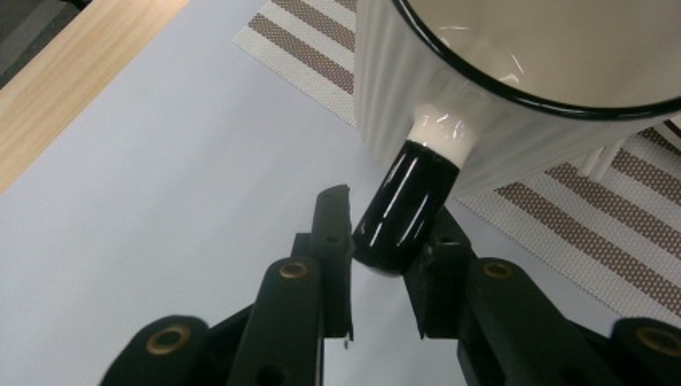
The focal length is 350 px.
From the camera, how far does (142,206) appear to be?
200 millimetres

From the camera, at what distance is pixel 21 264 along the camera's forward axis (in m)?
0.199

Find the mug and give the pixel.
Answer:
(516, 73)

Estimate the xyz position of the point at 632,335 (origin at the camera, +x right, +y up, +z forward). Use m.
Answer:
(0.048, -0.023, 0.057)

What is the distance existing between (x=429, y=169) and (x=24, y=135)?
0.287m

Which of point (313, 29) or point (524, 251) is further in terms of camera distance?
point (313, 29)

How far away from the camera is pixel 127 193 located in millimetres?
203

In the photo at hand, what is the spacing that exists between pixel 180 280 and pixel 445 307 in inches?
6.11

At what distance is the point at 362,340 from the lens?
0.167 meters

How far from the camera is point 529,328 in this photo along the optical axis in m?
0.055

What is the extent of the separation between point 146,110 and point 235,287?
0.124 m

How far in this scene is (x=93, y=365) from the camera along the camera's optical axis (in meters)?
0.180

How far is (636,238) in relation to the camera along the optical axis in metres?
0.161

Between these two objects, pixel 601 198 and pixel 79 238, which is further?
pixel 79 238

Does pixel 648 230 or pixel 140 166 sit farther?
pixel 140 166

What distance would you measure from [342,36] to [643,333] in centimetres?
19.8

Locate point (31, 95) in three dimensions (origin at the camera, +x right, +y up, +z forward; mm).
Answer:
(-215, 67, 241)

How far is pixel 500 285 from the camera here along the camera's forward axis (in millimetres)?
66
